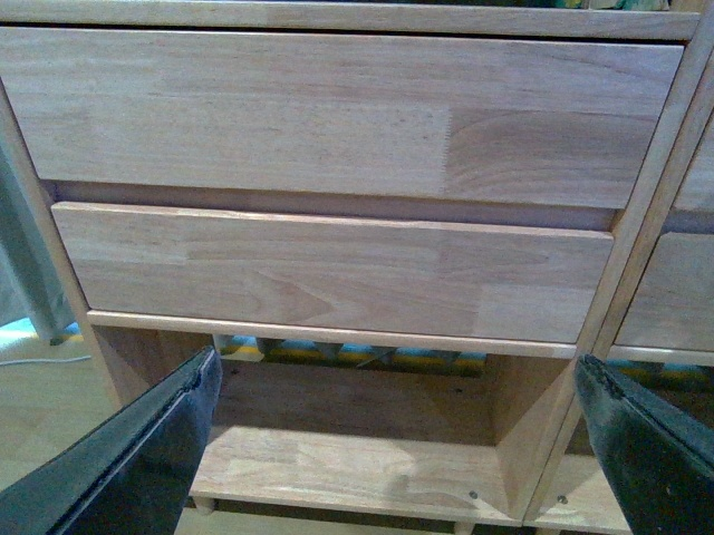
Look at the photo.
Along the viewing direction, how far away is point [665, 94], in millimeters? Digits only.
338
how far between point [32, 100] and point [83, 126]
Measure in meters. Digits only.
0.044
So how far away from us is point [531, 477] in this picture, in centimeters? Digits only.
60.2
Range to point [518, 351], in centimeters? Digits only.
48.4
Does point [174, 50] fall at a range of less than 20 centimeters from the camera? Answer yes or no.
No.
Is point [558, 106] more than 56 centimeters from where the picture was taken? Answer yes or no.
No.
